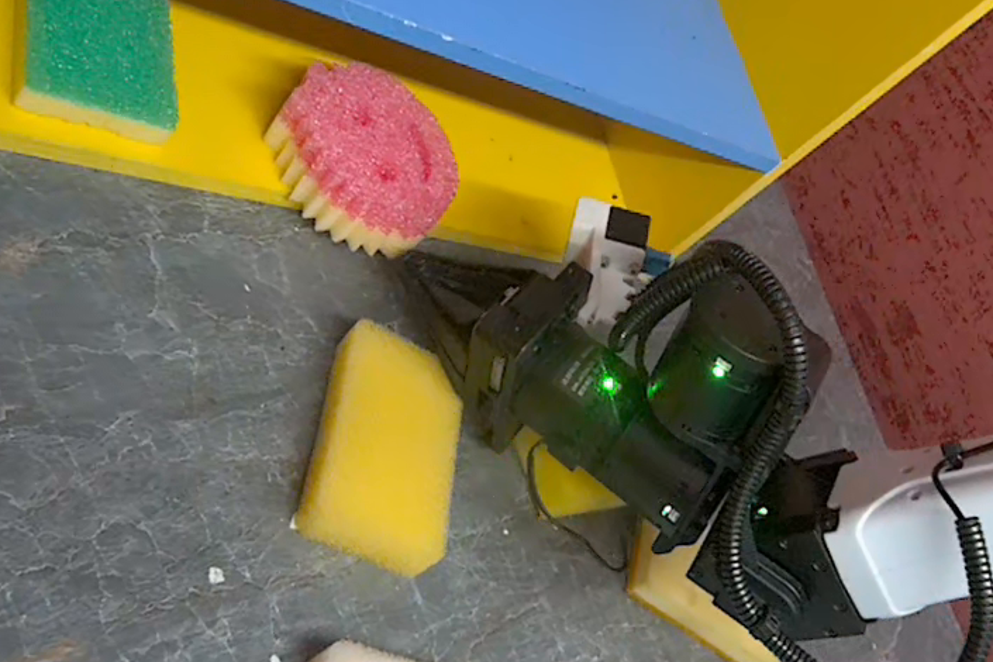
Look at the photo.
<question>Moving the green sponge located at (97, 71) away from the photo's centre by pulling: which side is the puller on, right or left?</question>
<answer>Left</answer>
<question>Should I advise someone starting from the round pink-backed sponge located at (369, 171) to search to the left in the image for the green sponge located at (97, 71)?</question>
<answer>Yes</answer>
